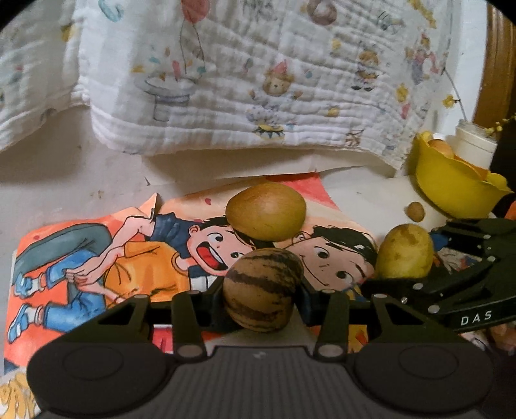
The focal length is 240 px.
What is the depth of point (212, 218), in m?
0.238
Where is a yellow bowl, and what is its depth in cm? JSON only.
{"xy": [450, 182], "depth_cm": 27.7}
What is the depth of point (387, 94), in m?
0.241
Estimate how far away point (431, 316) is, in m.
0.100
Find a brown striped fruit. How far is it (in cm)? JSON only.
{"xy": [258, 287], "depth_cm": 11.7}
